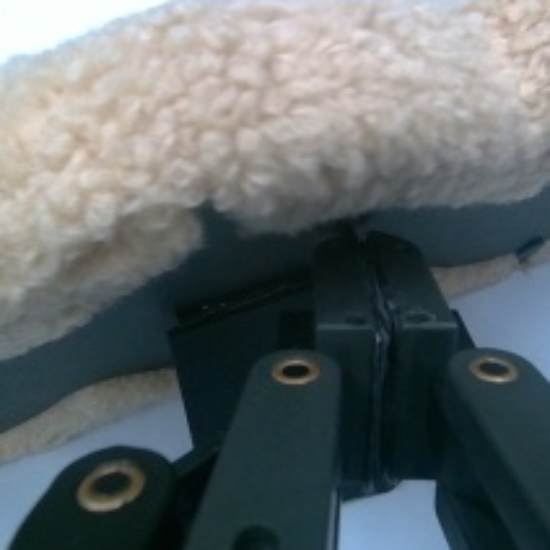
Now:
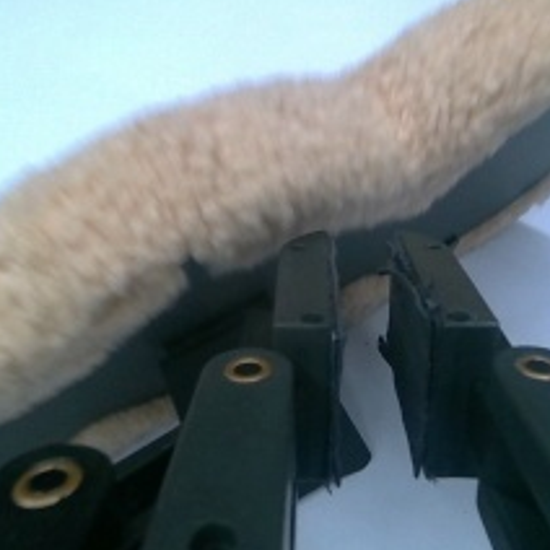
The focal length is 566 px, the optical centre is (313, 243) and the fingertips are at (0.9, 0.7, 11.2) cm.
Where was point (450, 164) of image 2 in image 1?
out of view
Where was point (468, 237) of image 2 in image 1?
out of view
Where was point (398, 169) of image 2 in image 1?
[515, 131]
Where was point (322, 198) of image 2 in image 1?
[409, 152]
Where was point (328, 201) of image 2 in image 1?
[416, 157]
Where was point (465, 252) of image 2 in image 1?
[545, 260]
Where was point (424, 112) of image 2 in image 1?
out of view
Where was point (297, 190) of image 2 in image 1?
[376, 134]
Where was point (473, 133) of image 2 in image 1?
out of view
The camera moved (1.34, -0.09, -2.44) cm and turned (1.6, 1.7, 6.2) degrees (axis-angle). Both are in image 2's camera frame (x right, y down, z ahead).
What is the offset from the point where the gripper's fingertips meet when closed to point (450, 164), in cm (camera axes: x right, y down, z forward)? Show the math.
Same point in image 1: out of view, so can't triangulate
Depth by eye ≈ 12.6 cm
Right of the camera = (x − centre x) × depth / focal length = (450 − 313) × 12.6 / 566 = 3.0 cm
Down from the camera = (y − centre y) × depth / focal length = (164 − 243) × 12.6 / 566 = -1.8 cm
From the fingertips = (right, down, depth) − fingertips = (3.0, -1.8, 12.6) − (0.9, 0.7, 11.2) = (2.1, -2.5, 1.4) cm
Between the fingers? no
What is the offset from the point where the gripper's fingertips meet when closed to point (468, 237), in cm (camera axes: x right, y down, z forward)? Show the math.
Same point in image 1: out of view, so can't triangulate
Depth by eye ≈ 22.0 cm
Right of the camera = (x − centre x) × depth / focal length = (468 − 313) × 22.0 / 566 = 6.0 cm
Down from the camera = (y − centre y) × depth / focal length = (237 − 243) × 22.0 / 566 = -0.2 cm
From the fingertips = (right, down, depth) − fingertips = (6.0, -0.2, 22.0) − (0.9, 0.7, 11.2) = (5.1, -0.9, 10.8) cm
Between the fingers? no
